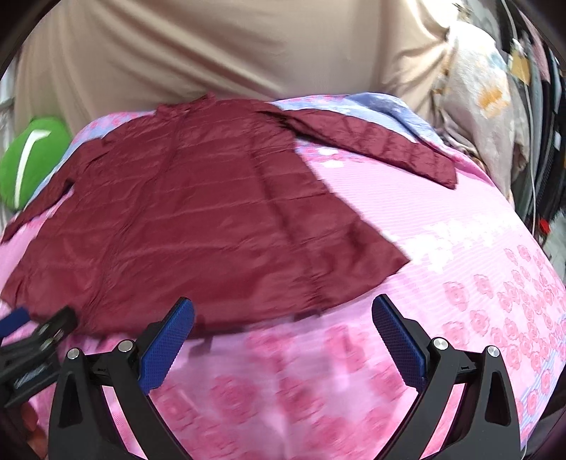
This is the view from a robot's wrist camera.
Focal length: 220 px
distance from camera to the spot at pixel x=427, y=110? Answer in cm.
roughly 50.6 cm

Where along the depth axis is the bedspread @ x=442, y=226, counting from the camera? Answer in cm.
roughly 23.9 cm

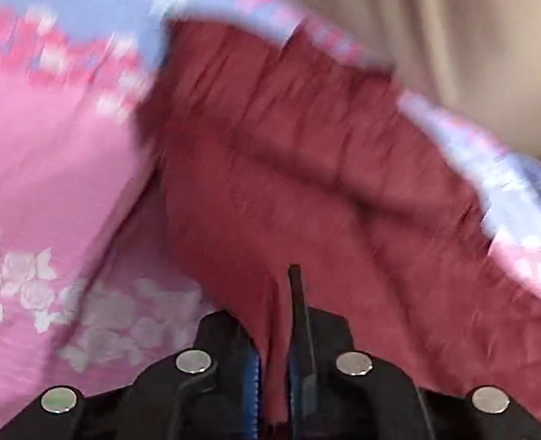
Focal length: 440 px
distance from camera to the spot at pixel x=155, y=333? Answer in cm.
roughly 24.2 cm

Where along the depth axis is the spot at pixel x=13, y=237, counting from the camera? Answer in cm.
roughly 22.9 cm

